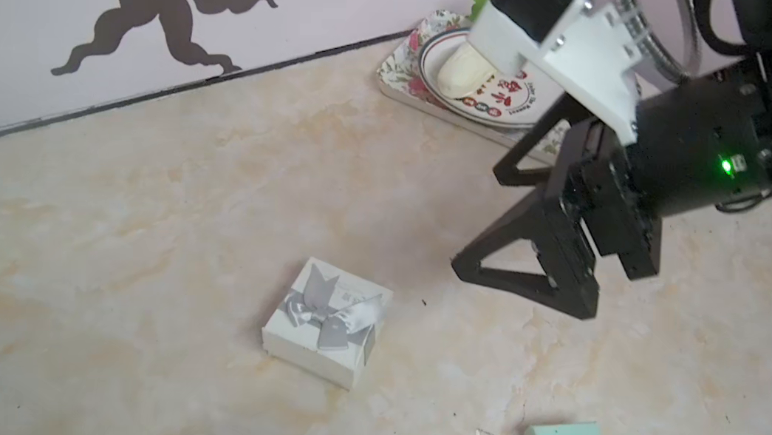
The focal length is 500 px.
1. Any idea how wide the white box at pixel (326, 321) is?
roughly 7.5 cm
